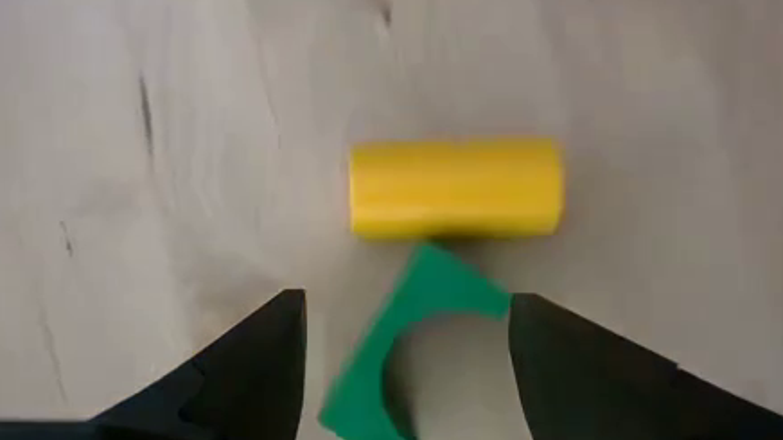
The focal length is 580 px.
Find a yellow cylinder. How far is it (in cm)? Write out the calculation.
Location: (476, 187)
Edges: (351, 189), (563, 185)
Size in the image = sqrt((563 - 351)^2 + (189 - 185)^2) = 212 px
Physical size ≈ 5.9 cm
Distance from the camera = focal length * physical size / size in the image = 580 * 5.9 / 212 = 16.1 cm
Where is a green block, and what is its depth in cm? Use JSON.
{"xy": [440, 288], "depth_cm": 16.8}
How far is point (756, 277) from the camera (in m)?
0.187
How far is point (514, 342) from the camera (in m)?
0.104
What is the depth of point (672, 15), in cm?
19.2
